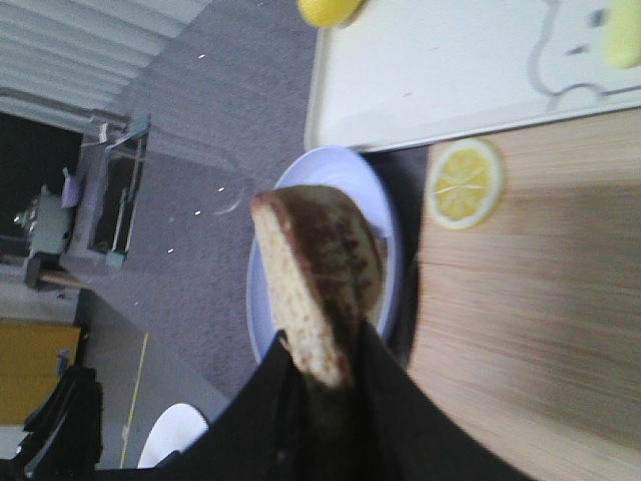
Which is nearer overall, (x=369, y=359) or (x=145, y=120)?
(x=369, y=359)

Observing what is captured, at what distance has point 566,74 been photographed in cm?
29.0

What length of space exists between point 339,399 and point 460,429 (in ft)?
0.079

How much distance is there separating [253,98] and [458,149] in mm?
415

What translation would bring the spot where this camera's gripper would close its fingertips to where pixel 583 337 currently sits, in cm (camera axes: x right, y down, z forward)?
(12.6, 2.1, 12.5)

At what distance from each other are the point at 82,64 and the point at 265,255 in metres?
1.423

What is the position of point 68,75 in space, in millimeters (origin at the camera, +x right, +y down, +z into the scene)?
(-704, -433, 1409)

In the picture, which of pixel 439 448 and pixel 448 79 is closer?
pixel 439 448

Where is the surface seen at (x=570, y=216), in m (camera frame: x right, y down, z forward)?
(0.131, -0.006, 0.258)

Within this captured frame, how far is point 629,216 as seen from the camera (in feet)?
0.768

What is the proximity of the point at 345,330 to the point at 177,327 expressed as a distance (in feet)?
2.302

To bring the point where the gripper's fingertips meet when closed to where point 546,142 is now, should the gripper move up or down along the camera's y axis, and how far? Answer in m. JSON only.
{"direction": "up", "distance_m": 0.080}

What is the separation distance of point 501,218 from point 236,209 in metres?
0.420

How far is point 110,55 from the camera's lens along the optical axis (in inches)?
48.72

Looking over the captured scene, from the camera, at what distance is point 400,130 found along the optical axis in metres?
0.401

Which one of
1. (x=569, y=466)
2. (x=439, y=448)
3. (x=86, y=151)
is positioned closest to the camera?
(x=439, y=448)

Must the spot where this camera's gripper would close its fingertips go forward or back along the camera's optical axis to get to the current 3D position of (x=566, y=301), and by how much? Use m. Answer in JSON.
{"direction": "forward", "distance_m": 0.135}

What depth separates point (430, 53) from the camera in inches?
15.39

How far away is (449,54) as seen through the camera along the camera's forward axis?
1.225ft

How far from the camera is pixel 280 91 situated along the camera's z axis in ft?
2.000

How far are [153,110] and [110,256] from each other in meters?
0.379

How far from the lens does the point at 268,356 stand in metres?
0.097

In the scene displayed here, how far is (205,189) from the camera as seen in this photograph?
2.511 ft

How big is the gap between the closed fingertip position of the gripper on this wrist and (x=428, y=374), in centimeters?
22.1

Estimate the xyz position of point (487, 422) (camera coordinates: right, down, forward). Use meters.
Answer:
(0.095, 0.108, 0.277)

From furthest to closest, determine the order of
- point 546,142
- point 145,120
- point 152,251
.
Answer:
point 145,120 > point 152,251 > point 546,142

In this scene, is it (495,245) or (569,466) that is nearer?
(569,466)
